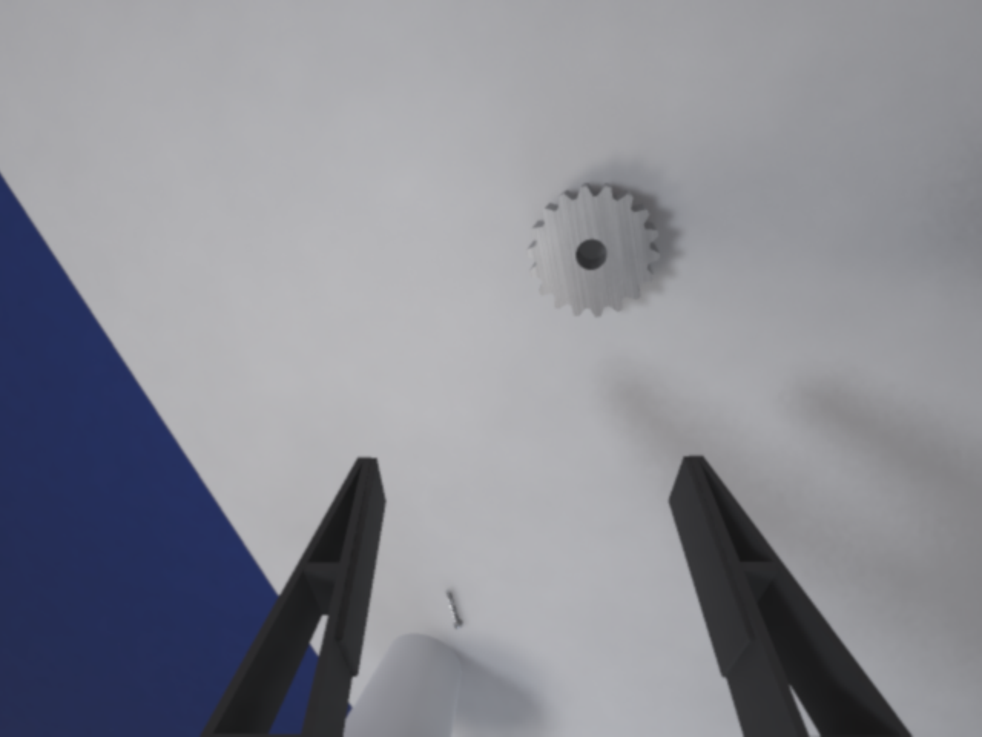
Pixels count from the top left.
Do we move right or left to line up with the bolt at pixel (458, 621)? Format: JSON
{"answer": "left"}

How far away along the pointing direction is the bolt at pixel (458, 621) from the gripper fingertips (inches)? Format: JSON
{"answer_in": 2}

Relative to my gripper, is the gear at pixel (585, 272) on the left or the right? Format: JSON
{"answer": "right"}

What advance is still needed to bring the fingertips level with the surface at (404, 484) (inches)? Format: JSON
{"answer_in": 4}

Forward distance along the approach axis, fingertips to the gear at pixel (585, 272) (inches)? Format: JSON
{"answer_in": 4}

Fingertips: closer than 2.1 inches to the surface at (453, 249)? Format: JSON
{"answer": false}

